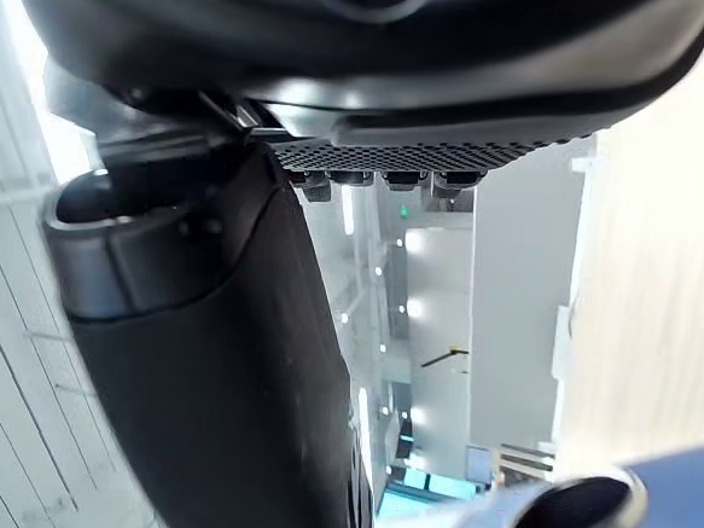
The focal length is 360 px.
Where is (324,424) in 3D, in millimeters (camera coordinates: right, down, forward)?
(-5, 31, 69)

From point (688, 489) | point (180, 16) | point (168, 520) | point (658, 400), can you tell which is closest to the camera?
point (180, 16)

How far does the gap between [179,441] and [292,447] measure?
0.058ft

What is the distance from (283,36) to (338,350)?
2.49 inches

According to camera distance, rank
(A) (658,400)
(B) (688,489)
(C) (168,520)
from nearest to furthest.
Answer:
(C) (168,520), (B) (688,489), (A) (658,400)

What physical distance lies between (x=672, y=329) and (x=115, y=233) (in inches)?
14.40

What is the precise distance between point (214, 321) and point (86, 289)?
1.5cm

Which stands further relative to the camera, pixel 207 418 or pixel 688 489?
pixel 688 489

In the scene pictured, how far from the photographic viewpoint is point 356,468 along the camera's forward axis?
9.3cm

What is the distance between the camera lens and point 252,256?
5.1 centimetres

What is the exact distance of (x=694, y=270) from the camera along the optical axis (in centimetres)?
25.4

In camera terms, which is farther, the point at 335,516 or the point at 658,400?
the point at 658,400

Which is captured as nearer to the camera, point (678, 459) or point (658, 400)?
point (678, 459)

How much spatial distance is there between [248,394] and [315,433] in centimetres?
2.0

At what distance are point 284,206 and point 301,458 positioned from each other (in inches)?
1.69

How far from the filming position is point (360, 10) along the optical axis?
0.124 feet

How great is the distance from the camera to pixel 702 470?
0.097 m

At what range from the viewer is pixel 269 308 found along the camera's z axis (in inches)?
2.14

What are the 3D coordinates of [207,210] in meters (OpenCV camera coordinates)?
(-0.018, -0.007, 0.045)

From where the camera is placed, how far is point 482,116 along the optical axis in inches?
2.03

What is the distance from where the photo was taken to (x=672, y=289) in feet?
0.929

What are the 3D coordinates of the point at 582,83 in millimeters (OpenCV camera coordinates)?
(30, -23, 47)

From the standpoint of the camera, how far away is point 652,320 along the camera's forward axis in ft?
1.021
